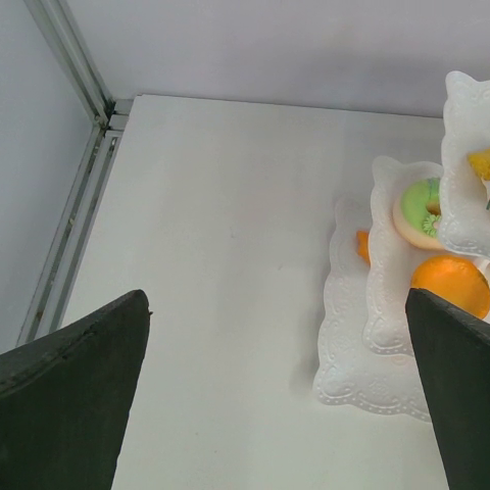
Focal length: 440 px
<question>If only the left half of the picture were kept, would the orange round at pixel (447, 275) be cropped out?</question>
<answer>Yes</answer>
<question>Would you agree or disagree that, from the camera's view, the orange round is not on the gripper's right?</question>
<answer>Disagree</answer>
